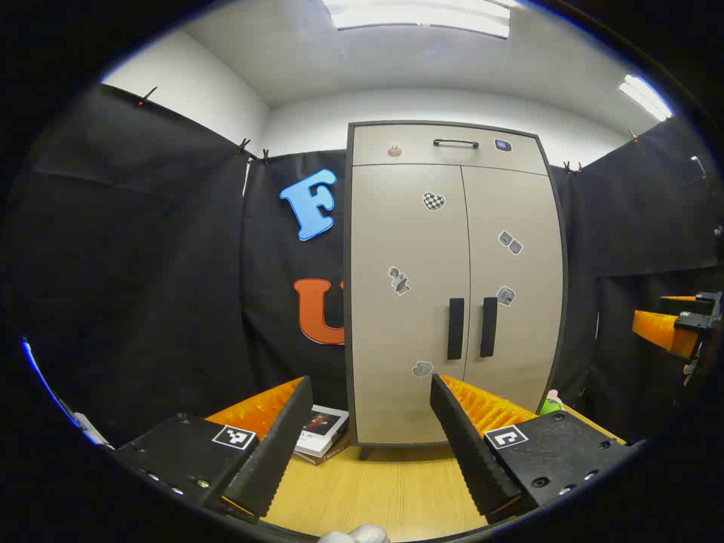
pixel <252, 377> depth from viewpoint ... 34.0 inches
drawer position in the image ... <452, 146>
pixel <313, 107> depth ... 54.7 inches
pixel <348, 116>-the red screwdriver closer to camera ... can't see any red screwdriver
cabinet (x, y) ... <452, 279>
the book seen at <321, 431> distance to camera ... 21.8 inches
